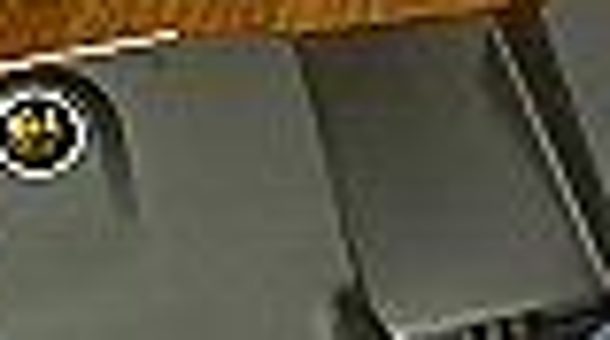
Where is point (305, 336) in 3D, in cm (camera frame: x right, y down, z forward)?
(0.0, 10.2, 42.3)

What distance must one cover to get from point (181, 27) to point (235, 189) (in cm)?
29.2

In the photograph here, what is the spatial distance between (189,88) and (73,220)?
0.365 feet

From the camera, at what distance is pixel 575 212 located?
507 mm

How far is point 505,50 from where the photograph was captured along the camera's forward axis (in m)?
0.539

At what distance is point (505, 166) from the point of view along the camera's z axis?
51.3 centimetres

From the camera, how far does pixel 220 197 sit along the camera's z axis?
43.8cm

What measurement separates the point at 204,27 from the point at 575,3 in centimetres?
30.5

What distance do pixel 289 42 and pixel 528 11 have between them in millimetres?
184

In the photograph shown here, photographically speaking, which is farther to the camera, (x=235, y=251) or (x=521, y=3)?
(x=521, y=3)

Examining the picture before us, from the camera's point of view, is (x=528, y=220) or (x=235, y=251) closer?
(x=235, y=251)

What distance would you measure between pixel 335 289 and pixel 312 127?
107 millimetres

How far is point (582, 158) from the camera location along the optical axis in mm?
504

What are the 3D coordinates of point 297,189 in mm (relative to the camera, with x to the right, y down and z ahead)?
(-5, 13, 447)

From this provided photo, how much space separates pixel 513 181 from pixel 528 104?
62 mm

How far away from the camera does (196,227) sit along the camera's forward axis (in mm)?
429

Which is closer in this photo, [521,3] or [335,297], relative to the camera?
[335,297]

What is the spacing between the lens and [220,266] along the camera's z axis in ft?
1.394

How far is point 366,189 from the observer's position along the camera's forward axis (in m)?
0.493

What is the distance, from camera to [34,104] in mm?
426

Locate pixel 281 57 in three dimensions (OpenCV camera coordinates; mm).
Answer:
(-16, -73, 473)
